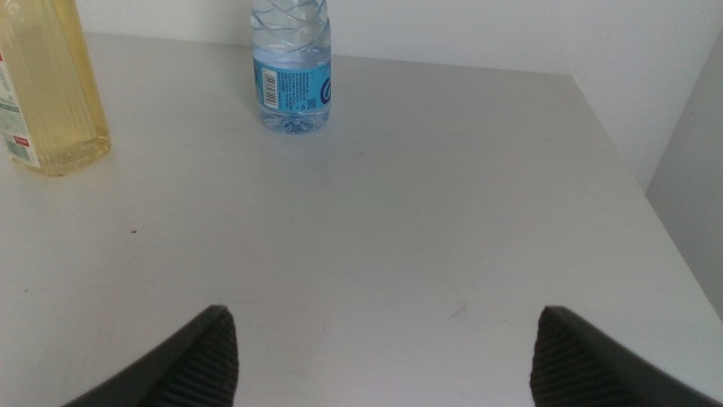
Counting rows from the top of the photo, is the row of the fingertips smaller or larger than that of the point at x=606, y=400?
The row number is smaller for the fingertips.
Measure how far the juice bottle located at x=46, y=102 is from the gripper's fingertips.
35 cm in a straight line.
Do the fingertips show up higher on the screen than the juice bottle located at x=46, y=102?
No.
